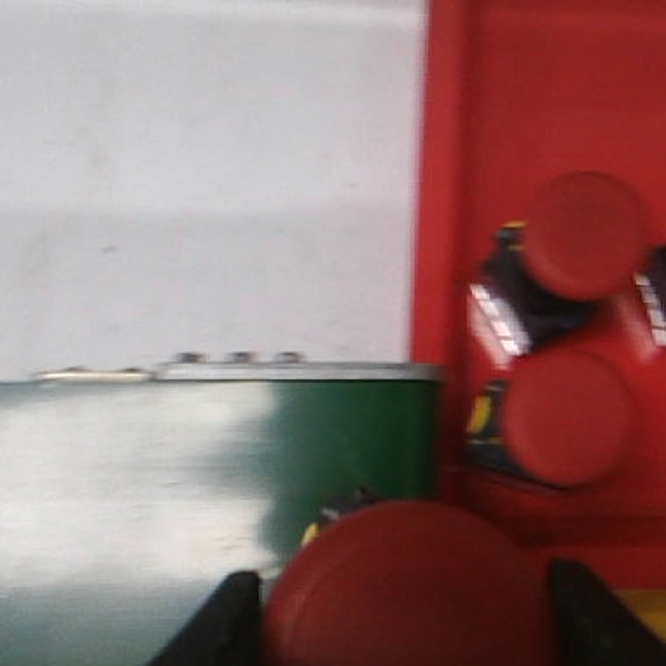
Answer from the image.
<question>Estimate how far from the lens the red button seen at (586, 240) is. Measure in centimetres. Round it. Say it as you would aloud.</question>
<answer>Twenty-four centimetres</answer>
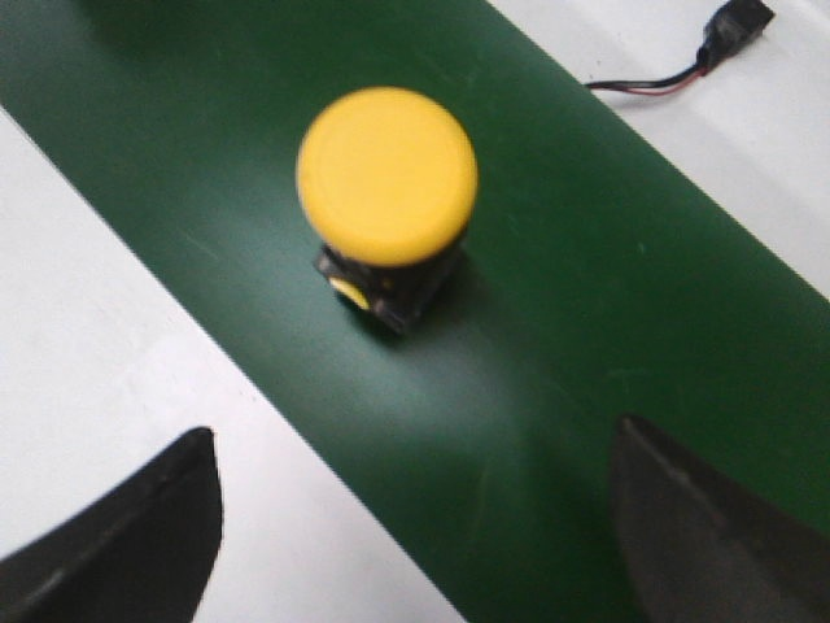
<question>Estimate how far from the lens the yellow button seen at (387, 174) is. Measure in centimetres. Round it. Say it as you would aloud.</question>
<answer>Twelve centimetres</answer>
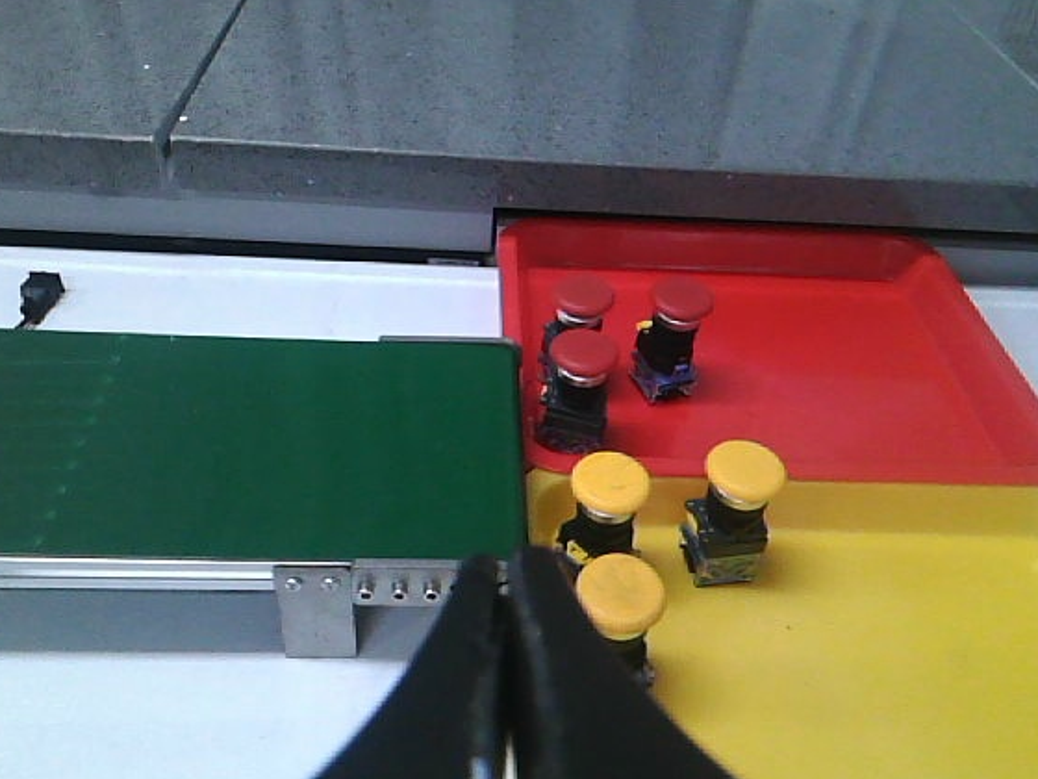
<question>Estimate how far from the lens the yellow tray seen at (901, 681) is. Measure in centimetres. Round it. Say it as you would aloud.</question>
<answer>Forty-four centimetres</answer>
